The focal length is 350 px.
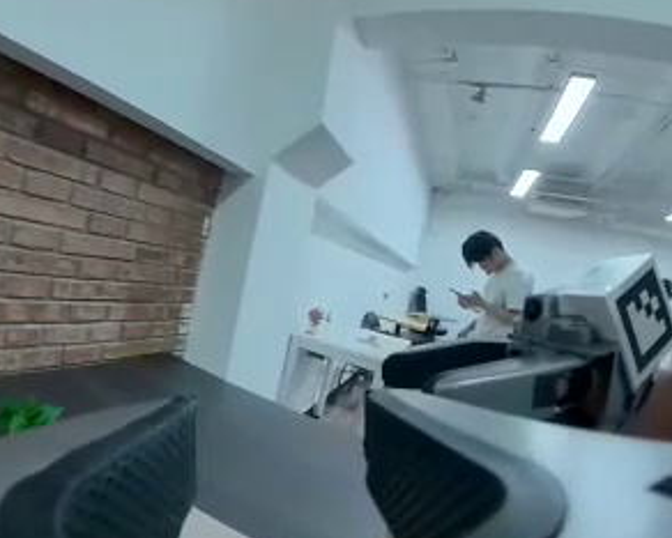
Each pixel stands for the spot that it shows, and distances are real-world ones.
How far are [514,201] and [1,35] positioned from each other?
243.49 inches

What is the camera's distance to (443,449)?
0.070m

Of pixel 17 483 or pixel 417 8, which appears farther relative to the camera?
pixel 417 8

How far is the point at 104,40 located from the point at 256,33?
581 millimetres

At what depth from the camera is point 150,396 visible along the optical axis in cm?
75.1

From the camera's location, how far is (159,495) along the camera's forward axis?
2.87 inches

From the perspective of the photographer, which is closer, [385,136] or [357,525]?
[357,525]

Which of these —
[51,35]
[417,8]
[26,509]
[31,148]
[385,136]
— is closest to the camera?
[26,509]

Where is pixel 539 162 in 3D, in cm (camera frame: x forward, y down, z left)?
(443.7, -139.2, -284.4)

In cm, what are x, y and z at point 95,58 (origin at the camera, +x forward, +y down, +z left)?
(50.6, -41.4, 46.6)

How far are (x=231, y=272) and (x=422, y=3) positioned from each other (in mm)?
1206

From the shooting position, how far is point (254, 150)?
3.578 feet

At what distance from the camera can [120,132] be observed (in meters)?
0.738

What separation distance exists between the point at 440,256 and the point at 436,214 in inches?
27.28

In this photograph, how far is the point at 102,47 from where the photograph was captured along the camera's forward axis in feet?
1.676

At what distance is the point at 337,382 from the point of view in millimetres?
3162

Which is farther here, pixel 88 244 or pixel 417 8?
pixel 417 8

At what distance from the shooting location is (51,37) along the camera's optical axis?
1.343ft

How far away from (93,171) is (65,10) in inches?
15.18

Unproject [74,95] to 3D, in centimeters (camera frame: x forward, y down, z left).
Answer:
(59.1, -39.2, 58.8)

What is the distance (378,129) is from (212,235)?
5.866 ft

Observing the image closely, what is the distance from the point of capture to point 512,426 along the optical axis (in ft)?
0.244

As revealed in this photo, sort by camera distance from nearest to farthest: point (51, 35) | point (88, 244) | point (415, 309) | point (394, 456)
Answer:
point (394, 456) → point (51, 35) → point (88, 244) → point (415, 309)
